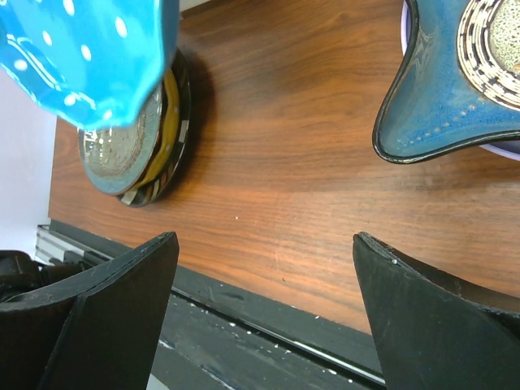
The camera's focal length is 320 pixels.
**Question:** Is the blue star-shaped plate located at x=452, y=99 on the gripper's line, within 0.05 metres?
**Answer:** Nope

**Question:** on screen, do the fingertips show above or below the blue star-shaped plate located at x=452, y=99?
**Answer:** Below

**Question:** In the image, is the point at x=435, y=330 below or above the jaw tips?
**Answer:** Below

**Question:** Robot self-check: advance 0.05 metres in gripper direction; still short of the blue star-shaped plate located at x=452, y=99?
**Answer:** Yep

